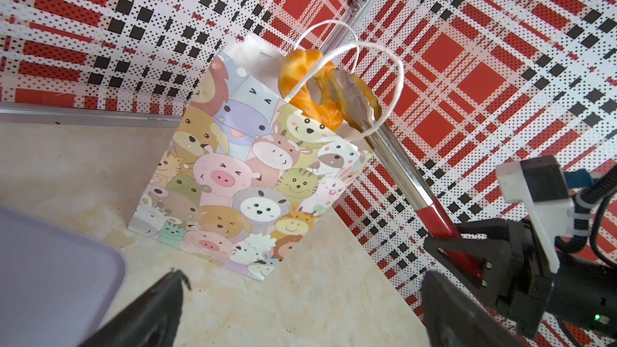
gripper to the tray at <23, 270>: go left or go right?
It's left for the tray at <23, 270>.
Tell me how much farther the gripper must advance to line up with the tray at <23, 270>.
Still 102 millimetres.
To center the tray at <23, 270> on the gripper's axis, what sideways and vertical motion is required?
It's 267 millimetres to the left and 119 millimetres down.
